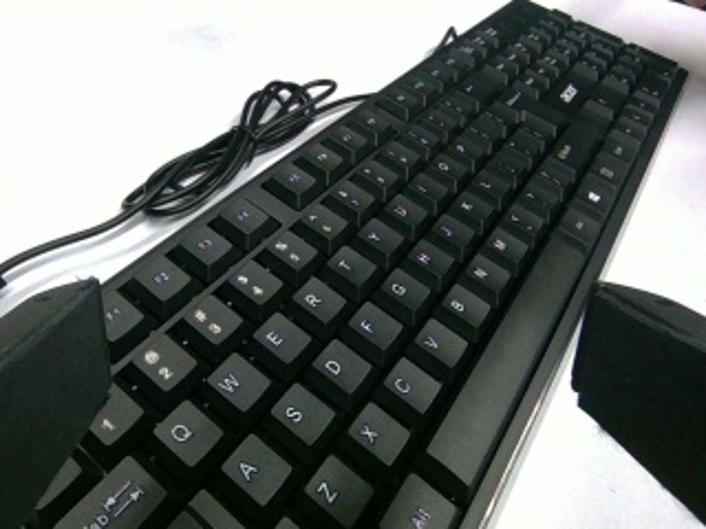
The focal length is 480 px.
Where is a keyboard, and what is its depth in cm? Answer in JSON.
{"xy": [340, 325], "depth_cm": 15.5}
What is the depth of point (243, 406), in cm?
13.0
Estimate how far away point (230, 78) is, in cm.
26.9
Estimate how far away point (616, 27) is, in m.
0.389
